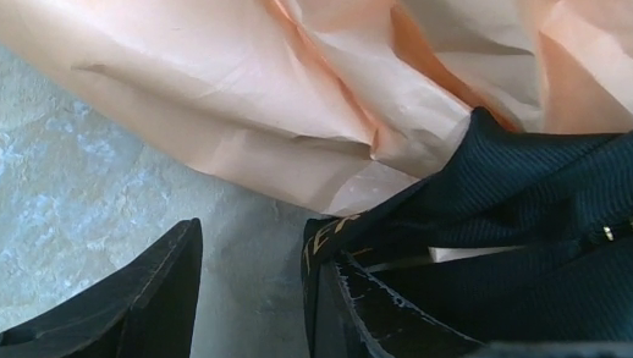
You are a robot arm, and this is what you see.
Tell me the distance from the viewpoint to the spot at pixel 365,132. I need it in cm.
The depth of the spot at pixel 365,132 is 10.3 cm.
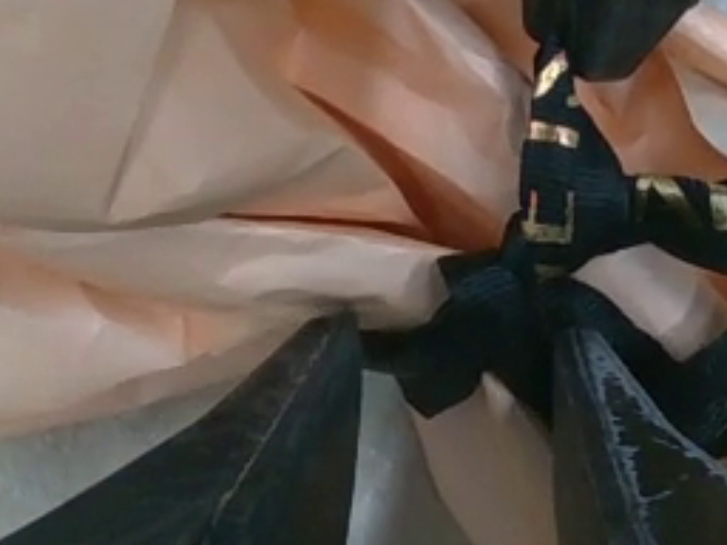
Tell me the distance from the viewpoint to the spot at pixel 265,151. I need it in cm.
The depth of the spot at pixel 265,151 is 12.7 cm.
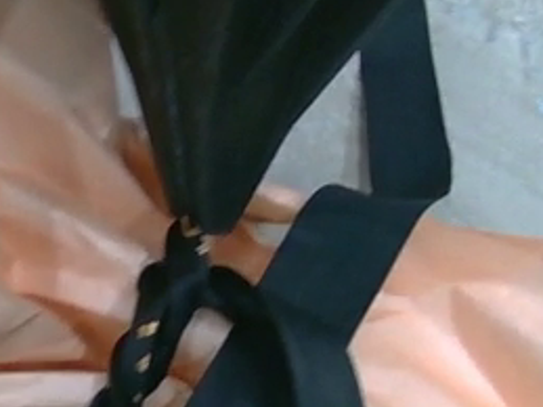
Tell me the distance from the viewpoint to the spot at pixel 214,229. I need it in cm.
The depth of the spot at pixel 214,229 is 19.7 cm.
